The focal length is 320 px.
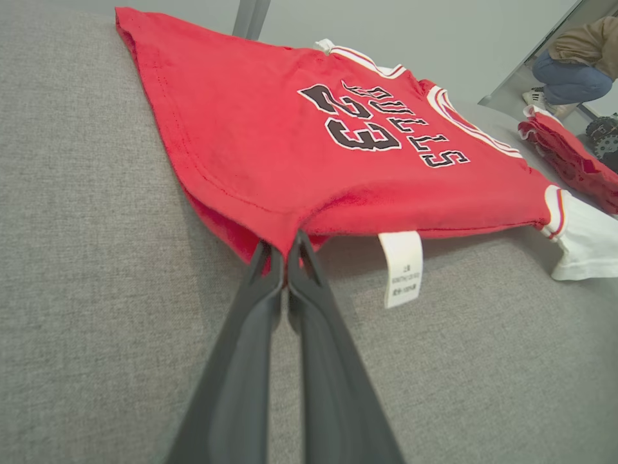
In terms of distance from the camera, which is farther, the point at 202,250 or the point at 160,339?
the point at 202,250

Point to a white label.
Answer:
(402, 267)

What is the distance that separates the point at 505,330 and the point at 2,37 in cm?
39.9

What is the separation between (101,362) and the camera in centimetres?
11.2

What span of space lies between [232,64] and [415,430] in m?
0.28

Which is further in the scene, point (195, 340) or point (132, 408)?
point (195, 340)

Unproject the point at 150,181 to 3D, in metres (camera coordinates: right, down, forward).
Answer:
(-0.088, -0.028, 0.164)

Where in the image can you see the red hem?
(271, 226)

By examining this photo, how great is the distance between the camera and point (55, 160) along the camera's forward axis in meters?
0.14

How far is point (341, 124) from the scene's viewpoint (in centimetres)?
24.2

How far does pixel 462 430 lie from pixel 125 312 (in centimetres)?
17.9

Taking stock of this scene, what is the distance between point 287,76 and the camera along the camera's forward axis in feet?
0.87

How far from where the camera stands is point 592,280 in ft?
1.11

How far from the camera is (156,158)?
0.570 ft

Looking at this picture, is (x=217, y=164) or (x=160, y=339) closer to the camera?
(x=160, y=339)

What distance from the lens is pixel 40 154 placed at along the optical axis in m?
0.14

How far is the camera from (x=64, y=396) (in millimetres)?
102

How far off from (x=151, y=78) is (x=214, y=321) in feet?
0.58

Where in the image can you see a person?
(600,51)

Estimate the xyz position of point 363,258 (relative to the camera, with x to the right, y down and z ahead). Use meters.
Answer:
(0.033, 0.017, 0.203)
